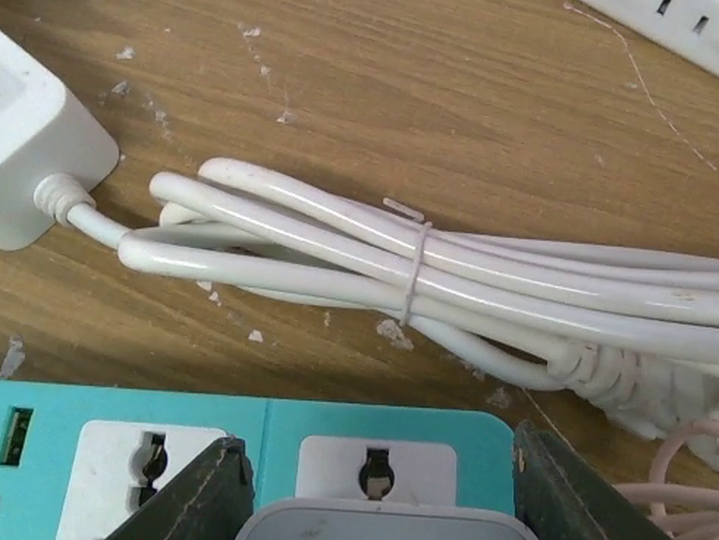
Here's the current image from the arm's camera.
depth reading for point (209,462) (mm): 86
depth reading for point (380,363) (mm): 160
depth reading for point (592,272) (mm): 131
depth reading for point (702,446) (mm): 136
depth reading for point (435,396) (mm): 155
